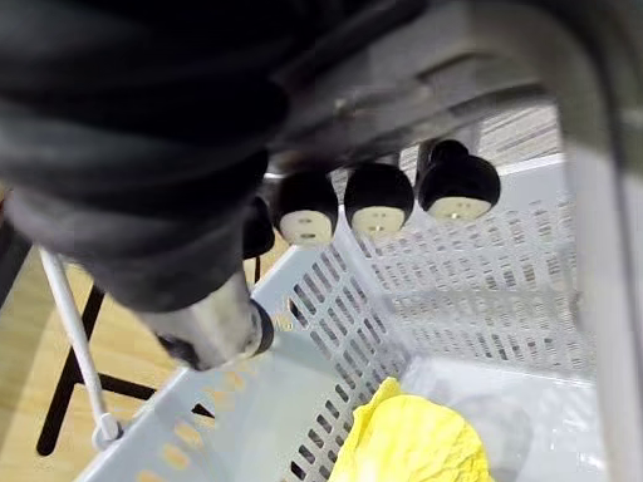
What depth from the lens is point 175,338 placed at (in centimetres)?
8.4

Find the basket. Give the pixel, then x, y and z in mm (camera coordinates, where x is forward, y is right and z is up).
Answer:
[229, 432], at (239, -59, -123)

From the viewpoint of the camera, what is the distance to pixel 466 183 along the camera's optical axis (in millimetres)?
108

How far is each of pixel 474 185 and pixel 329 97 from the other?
5.6 cm

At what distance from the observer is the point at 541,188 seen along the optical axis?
0.783 ft

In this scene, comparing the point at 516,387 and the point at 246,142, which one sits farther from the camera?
the point at 516,387

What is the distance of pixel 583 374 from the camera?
0.981 ft

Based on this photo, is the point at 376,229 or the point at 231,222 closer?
the point at 231,222

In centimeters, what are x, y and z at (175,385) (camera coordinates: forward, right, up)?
(21.7, -8.5, -8.5)

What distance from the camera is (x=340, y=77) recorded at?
6.8 centimetres

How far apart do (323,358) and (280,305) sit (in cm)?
6.1

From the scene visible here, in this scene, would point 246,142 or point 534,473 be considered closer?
point 246,142

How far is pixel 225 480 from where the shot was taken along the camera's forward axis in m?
0.233

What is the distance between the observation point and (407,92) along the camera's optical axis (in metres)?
0.070

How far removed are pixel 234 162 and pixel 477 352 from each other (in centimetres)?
34.0

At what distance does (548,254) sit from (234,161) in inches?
10.32

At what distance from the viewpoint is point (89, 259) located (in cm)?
5.9

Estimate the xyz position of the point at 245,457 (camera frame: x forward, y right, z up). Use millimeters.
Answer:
(245, -50, -142)
